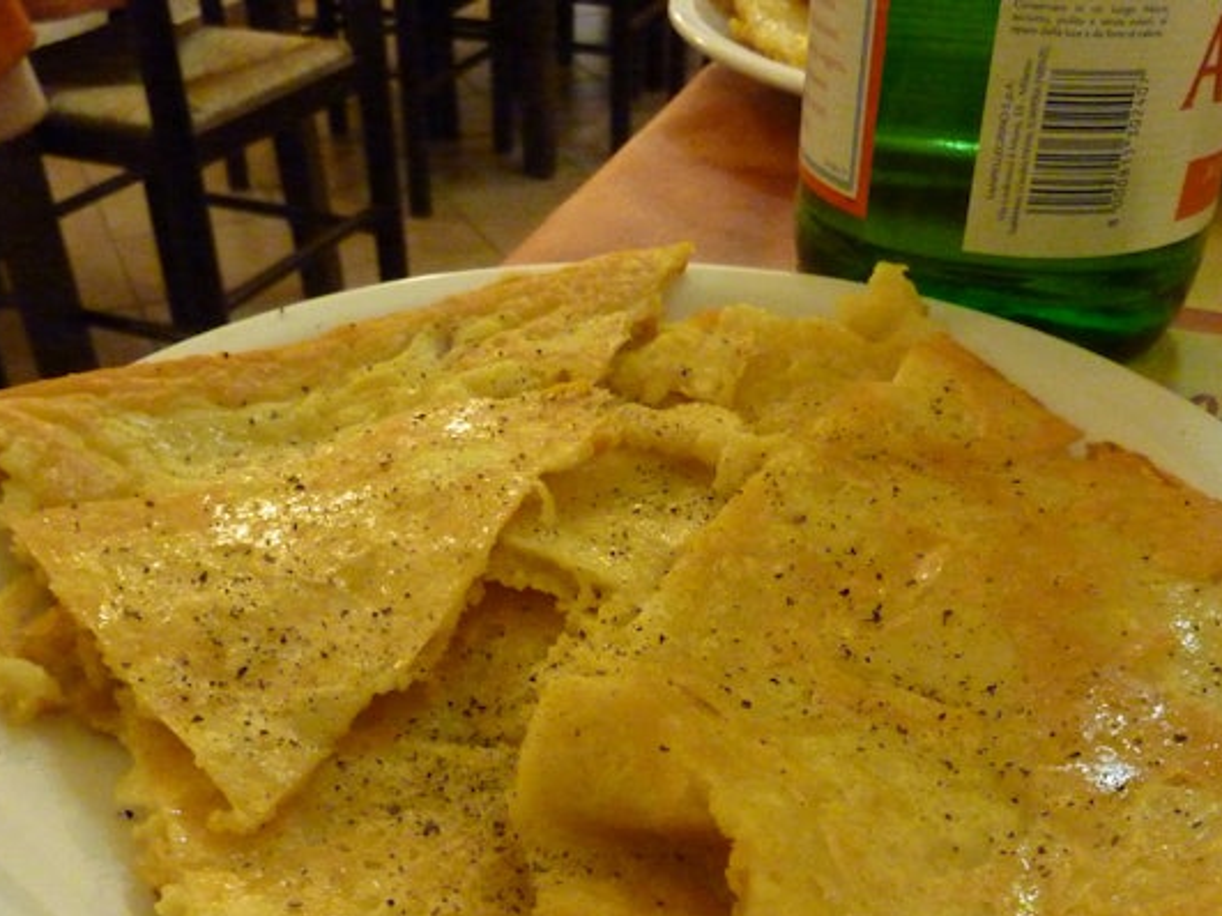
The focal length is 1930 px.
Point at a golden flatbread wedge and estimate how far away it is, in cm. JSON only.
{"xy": [284, 385], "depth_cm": 36.7}
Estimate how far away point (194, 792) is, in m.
0.296
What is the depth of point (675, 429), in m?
0.351
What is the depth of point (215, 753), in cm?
29.3
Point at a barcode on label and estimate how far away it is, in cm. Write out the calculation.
Pixel: (1085, 141)
Edges: (1062, 215), (1110, 70)
Size in pixels = sqrt((1110 - 1062)^2 + (215 - 70)^2) = 153 px
Physical size ≈ 2.9 cm
Distance = focal length * physical size / size in pixels = 1930 * 2.9 / 153 = 36.6 cm
